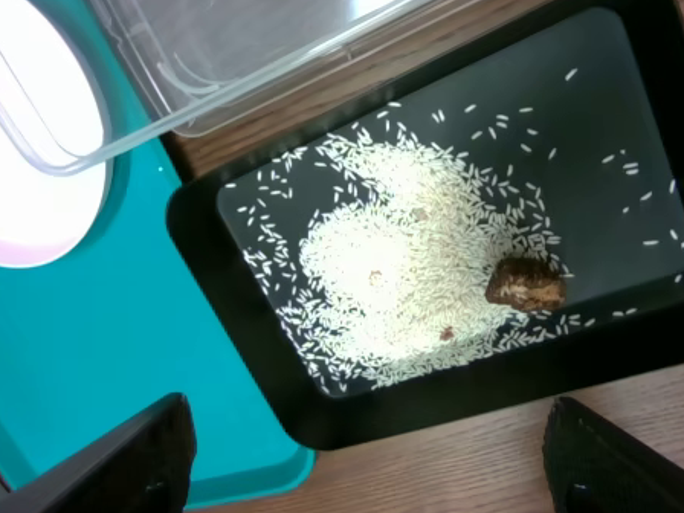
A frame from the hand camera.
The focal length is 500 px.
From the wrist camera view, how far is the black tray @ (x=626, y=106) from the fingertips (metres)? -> 0.225m
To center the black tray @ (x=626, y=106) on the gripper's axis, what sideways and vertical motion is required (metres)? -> right by 0.129m / up by 0.030m
